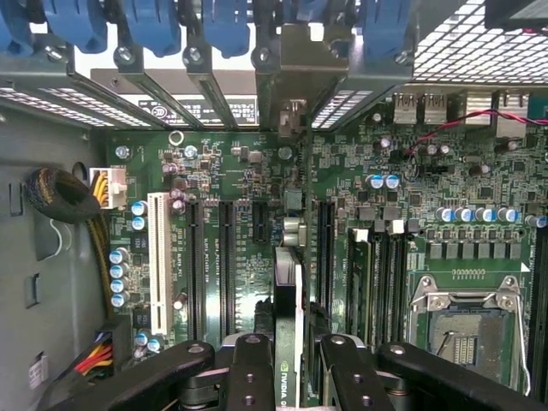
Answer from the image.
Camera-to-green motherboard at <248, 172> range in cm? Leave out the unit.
21.0
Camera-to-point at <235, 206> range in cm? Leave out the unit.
21.1
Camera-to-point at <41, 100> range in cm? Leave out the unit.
12.8
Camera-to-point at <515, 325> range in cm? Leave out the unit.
22.1
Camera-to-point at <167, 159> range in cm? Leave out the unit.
20.8
